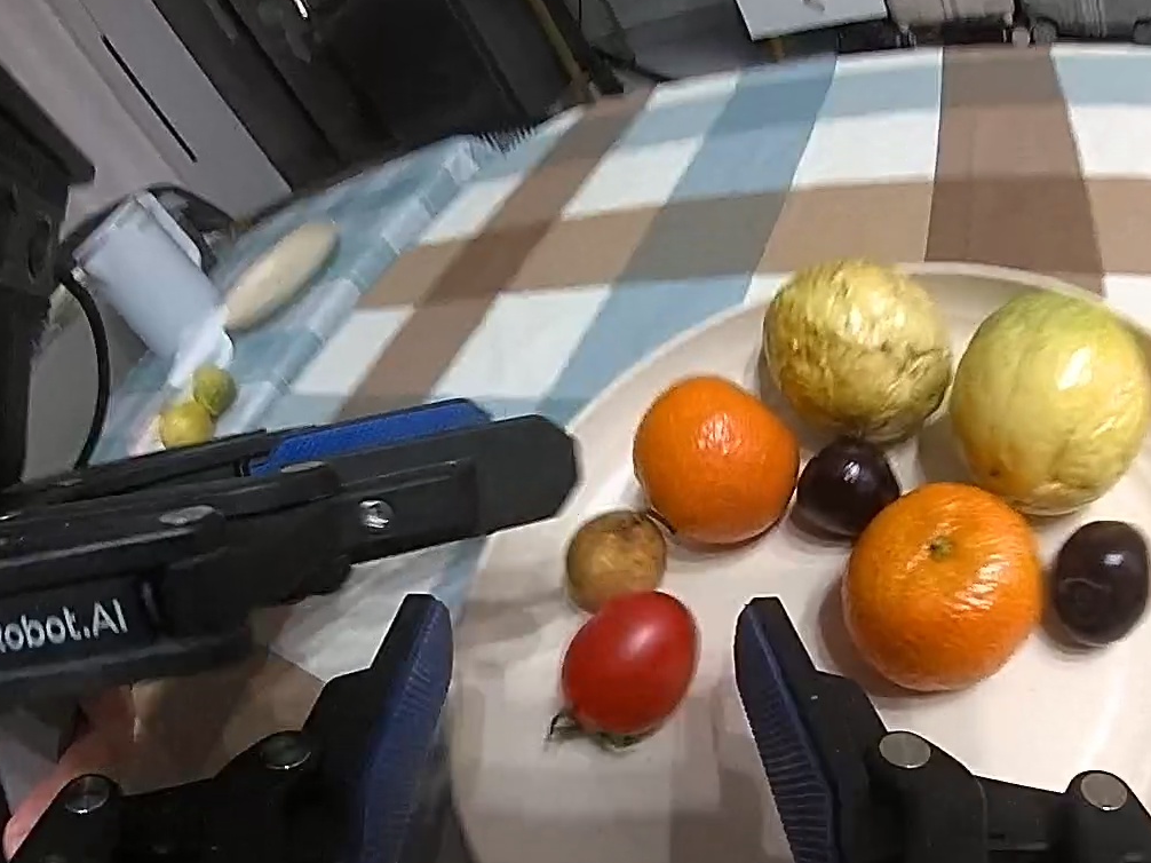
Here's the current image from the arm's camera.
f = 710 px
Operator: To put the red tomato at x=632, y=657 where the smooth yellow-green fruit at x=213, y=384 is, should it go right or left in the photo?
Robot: left
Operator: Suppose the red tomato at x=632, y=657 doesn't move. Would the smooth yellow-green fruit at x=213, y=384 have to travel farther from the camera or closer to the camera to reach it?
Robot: closer
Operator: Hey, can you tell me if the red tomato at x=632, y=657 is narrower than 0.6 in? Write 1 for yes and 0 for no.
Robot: 0
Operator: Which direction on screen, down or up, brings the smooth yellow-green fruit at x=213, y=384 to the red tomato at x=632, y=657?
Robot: down
